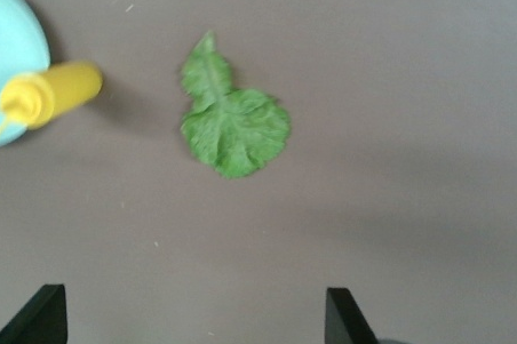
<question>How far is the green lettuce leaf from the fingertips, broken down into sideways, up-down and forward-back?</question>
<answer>21 mm to the right; 27 mm up; 358 mm forward</answer>
